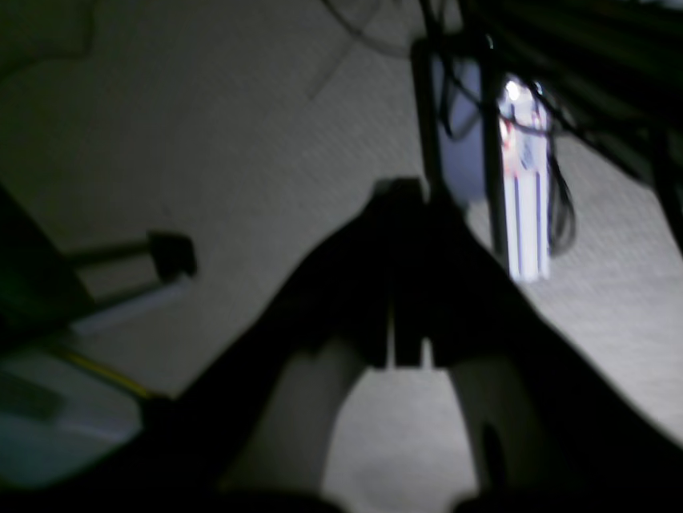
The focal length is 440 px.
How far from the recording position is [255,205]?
0.870 meters

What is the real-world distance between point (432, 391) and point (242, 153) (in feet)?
2.194

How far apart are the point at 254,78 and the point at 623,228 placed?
725 mm

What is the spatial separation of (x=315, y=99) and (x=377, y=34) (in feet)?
0.481

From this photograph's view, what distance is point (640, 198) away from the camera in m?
0.730

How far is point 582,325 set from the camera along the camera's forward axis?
35.01 inches

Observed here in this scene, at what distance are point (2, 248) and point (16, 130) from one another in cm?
25.0

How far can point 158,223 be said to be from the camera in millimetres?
917

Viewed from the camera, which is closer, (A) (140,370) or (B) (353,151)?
(B) (353,151)

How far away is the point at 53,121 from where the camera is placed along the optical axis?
2.749ft

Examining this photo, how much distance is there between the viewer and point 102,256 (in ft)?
3.210

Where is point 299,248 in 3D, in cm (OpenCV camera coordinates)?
(-8.1, -1.5, 91.1)

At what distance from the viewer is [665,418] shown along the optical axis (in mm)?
1011

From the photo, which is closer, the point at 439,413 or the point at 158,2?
the point at 158,2

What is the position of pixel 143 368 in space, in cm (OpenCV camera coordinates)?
(-46.7, 27.0, 113.8)

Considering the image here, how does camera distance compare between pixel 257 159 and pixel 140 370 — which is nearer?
pixel 257 159

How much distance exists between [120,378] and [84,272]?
0.977 feet

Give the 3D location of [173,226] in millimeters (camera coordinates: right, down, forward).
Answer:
(-322, -59, 915)

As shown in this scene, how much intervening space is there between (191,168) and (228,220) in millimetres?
115

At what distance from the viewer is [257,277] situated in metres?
0.962

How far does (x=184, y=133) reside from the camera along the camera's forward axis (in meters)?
0.816
